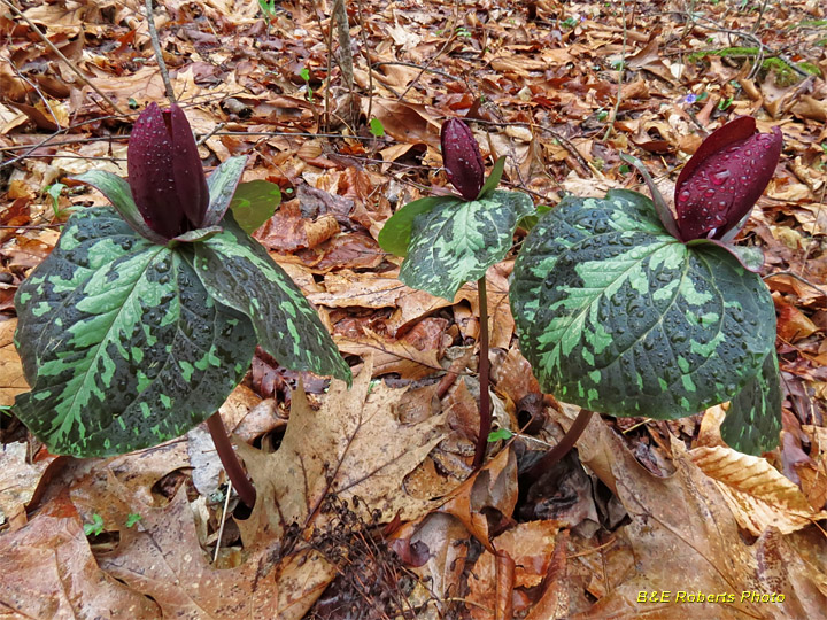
Input: Depth estimate for the mottled green leaf at 635,312, please. [m] Return JSON.
Output: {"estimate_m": 0.190}
Input: depth from camera for the spot at 646,207
[m] Return JSON.
Output: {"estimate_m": 0.218}
Input: So which is further, the spot at 607,525 or the spot at 461,249? Return JSON.
Output: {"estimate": "spot at 607,525"}
Input: What distance separates the spot at 260,501 from the camera in m? Return JSON.
Output: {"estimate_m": 0.247}
